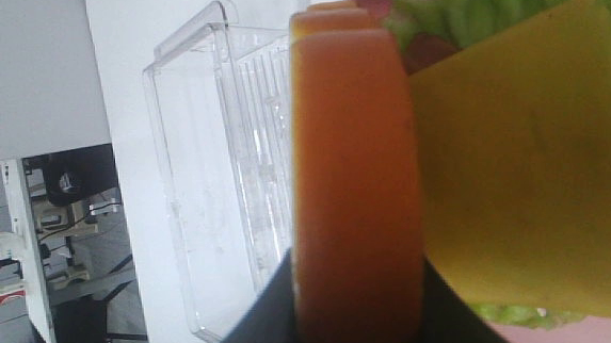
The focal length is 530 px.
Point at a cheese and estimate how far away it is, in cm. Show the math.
Location: (546, 215)
Edge pixels: (489, 39), (572, 310)
Size in the image = sqrt((572 - 489)^2 + (310 - 39)^2) = 283 px
Real size ≈ 7.7 cm
Distance from the camera = focal length * real size / size in the image = 530 * 7.7 / 283 = 14.4 cm
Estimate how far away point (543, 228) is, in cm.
14.7
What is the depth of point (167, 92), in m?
0.380
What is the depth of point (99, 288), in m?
2.427
